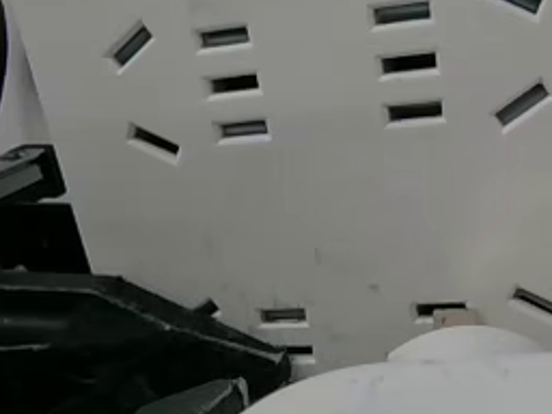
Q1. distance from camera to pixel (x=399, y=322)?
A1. 139 mm

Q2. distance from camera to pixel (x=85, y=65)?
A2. 141 mm

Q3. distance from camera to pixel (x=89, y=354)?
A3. 134 mm

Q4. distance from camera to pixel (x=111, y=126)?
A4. 143 mm

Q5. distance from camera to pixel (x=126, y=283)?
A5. 143 mm

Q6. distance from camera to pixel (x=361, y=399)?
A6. 76 mm

